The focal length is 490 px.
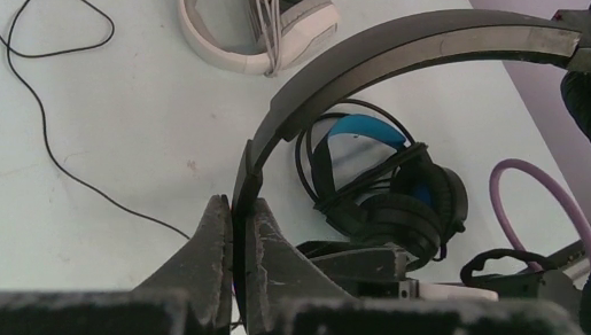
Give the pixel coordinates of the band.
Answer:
[425, 43]

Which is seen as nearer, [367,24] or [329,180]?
[329,180]

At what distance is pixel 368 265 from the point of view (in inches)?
13.46

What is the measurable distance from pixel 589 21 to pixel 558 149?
0.85m

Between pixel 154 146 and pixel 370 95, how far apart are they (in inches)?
12.83

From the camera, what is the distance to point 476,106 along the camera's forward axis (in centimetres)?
81.5

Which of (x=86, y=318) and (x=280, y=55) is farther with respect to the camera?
(x=280, y=55)

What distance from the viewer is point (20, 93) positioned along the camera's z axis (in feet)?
1.64

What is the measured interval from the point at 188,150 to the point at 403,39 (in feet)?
1.57

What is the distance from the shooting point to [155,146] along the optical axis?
55.0 cm

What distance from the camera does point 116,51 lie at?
1.857ft

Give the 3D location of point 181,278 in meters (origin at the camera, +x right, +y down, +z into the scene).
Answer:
(-0.020, 0.019, 0.085)

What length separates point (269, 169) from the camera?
60.6cm

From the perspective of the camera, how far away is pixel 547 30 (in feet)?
0.37

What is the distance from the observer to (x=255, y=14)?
627 millimetres

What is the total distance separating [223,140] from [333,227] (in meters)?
0.17

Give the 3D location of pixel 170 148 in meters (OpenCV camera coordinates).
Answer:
(-0.145, -0.022, 0.558)

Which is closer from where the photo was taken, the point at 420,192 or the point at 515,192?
the point at 420,192
